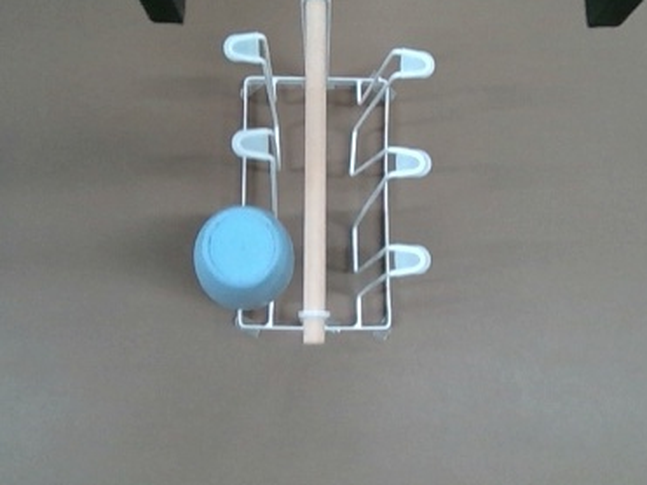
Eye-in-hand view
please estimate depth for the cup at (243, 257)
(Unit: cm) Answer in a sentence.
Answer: The z-distance from the camera to the cup at (243, 257) is 44.2 centimetres.
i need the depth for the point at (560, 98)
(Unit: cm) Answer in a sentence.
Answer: The z-distance from the camera to the point at (560, 98) is 63.0 centimetres.
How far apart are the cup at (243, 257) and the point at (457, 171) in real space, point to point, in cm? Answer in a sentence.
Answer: The actual distance between the cup at (243, 257) and the point at (457, 171) is close to 25.9 centimetres.
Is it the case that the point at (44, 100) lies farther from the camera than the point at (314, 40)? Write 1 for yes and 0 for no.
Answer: 1
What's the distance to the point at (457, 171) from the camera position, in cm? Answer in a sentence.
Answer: The distance between the lens and the point at (457, 171) is 61.7 centimetres.
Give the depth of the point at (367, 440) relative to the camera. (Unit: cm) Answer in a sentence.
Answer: The point at (367, 440) lies at roughly 57.9 centimetres from the camera.
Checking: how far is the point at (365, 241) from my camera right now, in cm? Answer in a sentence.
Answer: Looking through the camera, the point at (365, 241) is about 60.3 centimetres away.
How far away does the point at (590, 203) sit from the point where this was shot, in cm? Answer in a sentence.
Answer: The picture puts the point at (590, 203) at a depth of 61.5 centimetres.
